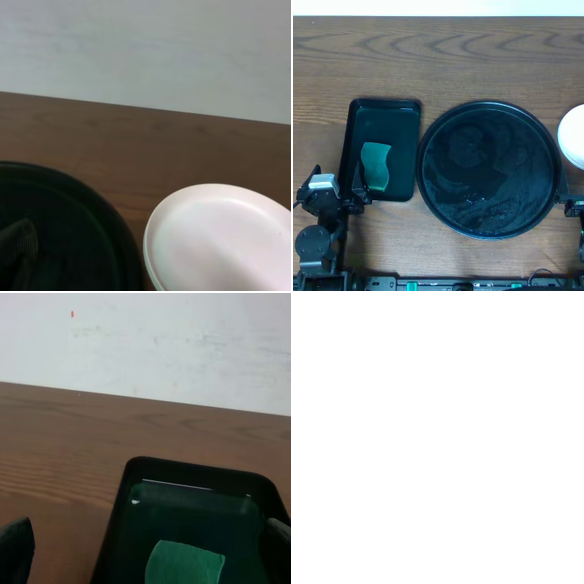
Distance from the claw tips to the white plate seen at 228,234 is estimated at 9.5 in.
